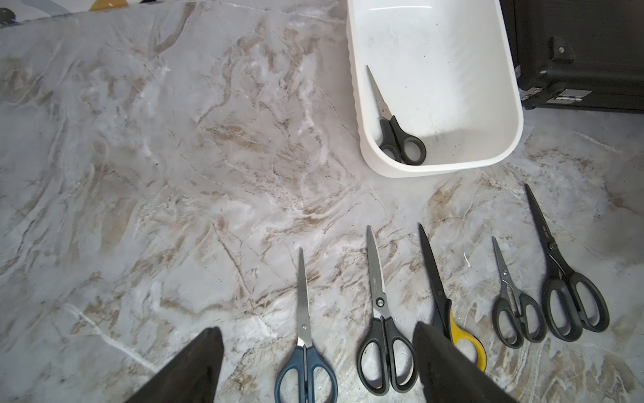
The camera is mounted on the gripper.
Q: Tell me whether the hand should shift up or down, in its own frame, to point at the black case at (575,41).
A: For pointing at the black case at (575,41), the required vertical shift in the gripper's frame is up.
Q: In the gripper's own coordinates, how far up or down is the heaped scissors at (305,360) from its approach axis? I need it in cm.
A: In the end effector's frame, the vertical correction needed to align with the heaped scissors at (305,360) is 15.8 centimeters down.
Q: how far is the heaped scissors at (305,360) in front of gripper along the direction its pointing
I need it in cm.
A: 8.6 centimeters along the approach axis.
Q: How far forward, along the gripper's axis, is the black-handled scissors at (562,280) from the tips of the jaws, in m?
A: 0.138 meters in the pointing direction.
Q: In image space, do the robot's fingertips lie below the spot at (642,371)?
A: No.
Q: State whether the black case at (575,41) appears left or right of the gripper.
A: Right.
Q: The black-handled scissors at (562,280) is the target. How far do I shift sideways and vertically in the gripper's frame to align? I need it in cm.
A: It's 28.6 centimeters to the right and 10.2 centimeters down in the gripper's frame.
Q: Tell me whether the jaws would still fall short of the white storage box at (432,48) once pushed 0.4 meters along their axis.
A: no
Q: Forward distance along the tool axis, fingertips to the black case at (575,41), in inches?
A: 9.0 inches forward.
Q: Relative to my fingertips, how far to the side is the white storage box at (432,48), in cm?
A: From here, 15.3 centimeters to the right.
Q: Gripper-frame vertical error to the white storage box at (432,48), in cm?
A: In the tool frame, the vertical correction needed to align with the white storage box at (432,48) is 13.1 centimeters up.
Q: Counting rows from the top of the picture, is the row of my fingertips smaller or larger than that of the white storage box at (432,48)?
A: The row number is larger for the fingertips.
